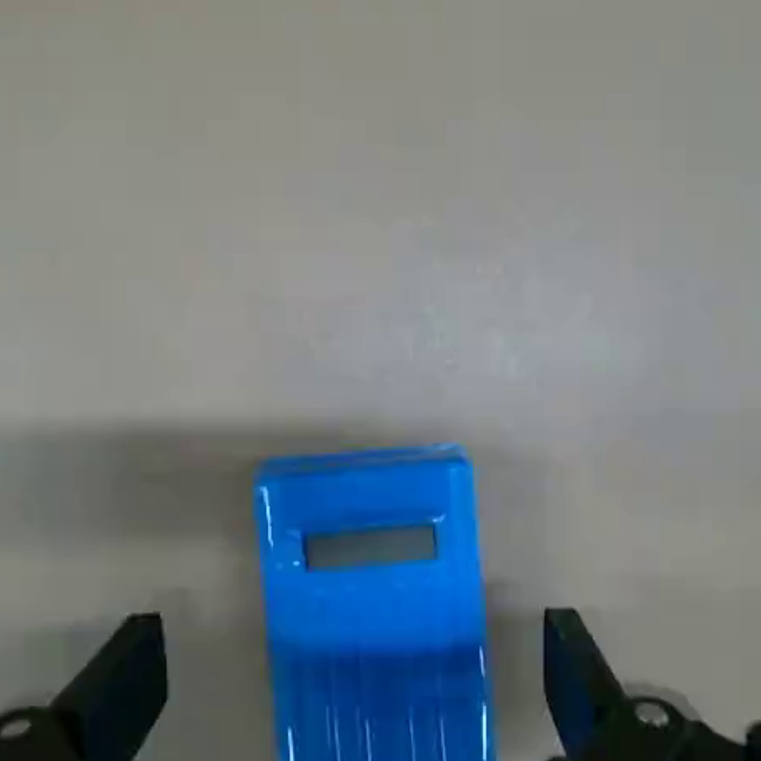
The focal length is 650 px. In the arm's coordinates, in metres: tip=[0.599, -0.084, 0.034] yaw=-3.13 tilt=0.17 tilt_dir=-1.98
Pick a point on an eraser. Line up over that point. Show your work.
Eraser: pixel (372, 613)
Spot straight below the gripper: (359, 615)
Gap right in the image ~ 0.003 m
Gap up in the image ~ 0.003 m
Image right, in the arm's axes = (cos(yaw), sin(yaw)) = (cos(-3.13), sin(-3.13)) = (-1.000, -0.012)
Image up, in the arm's axes = (-sin(yaw), cos(yaw)) = (0.012, -1.000)
Move = gap right * image right + gap up * image up = 0.003 * (-1.000, -0.012) + 0.003 * (0.012, -1.000) = (-0.003, -0.003) m
Target = tip + move = (0.599, -0.084) + (-0.003, -0.003) = (0.596, -0.087) m
Distance to move = sqrt((-0.003)**2 + (-0.003)**2) = 0.004 m
Lined up already (within 0.02 m)? 0.004 < 0.02, so yes
